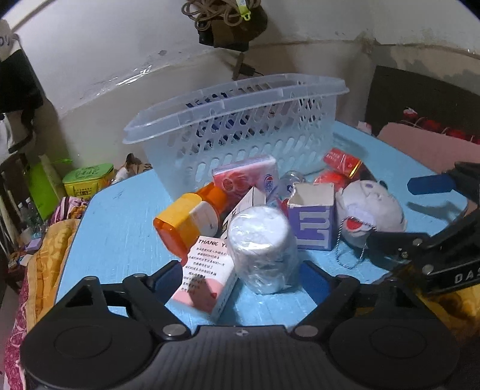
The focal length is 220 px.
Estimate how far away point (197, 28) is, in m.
0.601
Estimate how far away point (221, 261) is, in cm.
17.4
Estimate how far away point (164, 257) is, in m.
0.229
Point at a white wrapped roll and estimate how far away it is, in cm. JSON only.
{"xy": [262, 249], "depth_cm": 12.8}
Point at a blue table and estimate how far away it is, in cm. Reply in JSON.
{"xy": [120, 228], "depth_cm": 28.9}
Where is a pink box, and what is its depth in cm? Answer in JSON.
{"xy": [207, 279], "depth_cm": 16.3}
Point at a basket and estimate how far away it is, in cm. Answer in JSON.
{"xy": [237, 132], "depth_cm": 22.6}
